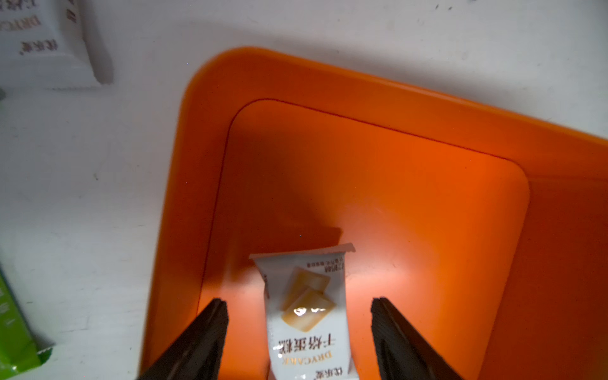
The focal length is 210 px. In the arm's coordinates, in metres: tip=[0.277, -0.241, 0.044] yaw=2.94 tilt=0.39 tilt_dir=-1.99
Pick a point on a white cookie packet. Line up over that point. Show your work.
White cookie packet: at (53, 16)
Spot straight below the gripper: (298, 287)
Gap right in the image ≈ -0.111 m
Gap up in the image ≈ 0.122 m
Image right, in the arm's axes = (cos(yaw), sin(yaw)) = (cos(2.94), sin(2.94)) = (-0.980, 0.200)
Image up, in the arm's axes = (-sin(yaw), cos(yaw)) = (-0.200, -0.980)
Move = gap right × image right + gap up × image up = -0.111 × (-0.980, 0.200) + 0.122 × (-0.200, -0.980) = (0.084, -0.142) m
New position = tip + move = (0.277, -0.241) + (0.084, -0.142) = (0.361, -0.383) m
Length of the move = √(0.084² + (-0.142)²) = 0.165 m
Lined up already (within 0.02 m)? 0.165 ≥ 0.02, so no
